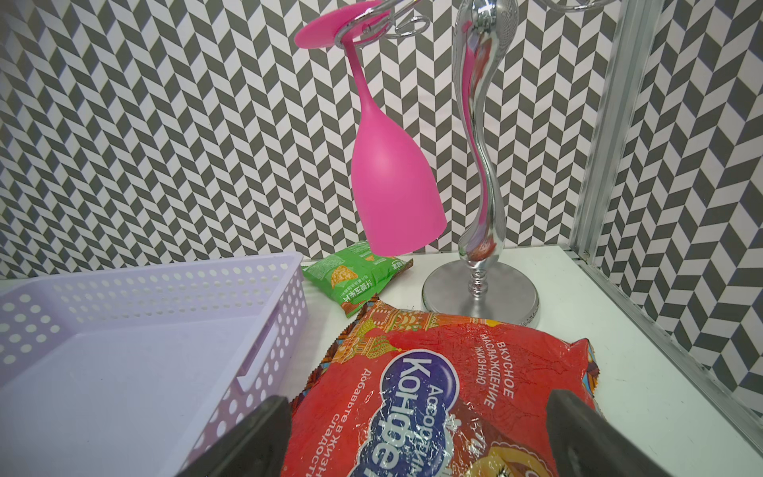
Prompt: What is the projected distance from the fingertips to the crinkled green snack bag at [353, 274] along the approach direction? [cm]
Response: About 25.7 centimeters.

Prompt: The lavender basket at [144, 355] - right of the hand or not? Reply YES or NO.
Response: NO.

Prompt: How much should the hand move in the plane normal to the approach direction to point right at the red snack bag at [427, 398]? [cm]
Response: Right 1.7 centimeters / down 8.9 centimeters.

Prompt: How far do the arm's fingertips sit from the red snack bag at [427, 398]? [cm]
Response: About 11.3 centimeters.

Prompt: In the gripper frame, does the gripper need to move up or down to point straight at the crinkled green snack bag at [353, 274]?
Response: Down.

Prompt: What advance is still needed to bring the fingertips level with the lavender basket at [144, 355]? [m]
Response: About 0.162 meters.

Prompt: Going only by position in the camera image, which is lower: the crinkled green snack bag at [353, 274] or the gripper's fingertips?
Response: The gripper's fingertips.

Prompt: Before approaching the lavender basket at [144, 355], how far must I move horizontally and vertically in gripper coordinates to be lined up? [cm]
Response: Left 30.4 centimeters / down 15.3 centimeters.

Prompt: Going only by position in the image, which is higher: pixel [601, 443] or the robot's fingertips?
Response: The robot's fingertips.

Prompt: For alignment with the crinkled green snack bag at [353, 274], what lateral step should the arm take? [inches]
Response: Left 2.8 inches.

